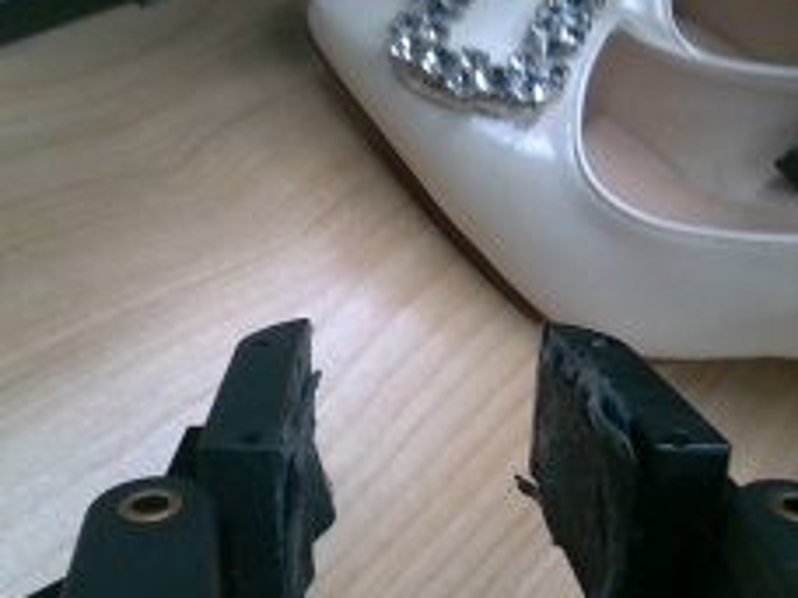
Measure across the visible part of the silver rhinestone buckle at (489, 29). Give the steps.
Actual span ≈ 4.1 cm
Edge pixels: (402, 12), (577, 47)
Apparent span = sqrt((577 - 402)^2 + (47 - 12)^2) = 178 px
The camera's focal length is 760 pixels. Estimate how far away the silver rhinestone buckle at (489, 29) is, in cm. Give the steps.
Distance = focal length * actual span / apparent span = 760 * 4.1 / 178 = 17.5 cm
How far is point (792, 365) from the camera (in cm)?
21.9
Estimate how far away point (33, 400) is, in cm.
14.6
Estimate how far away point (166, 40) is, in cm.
19.9
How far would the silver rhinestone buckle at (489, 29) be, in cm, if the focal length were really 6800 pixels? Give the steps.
Distance = focal length * actual span / apparent span = 6800 * 4.1 / 178 = 156.6 cm
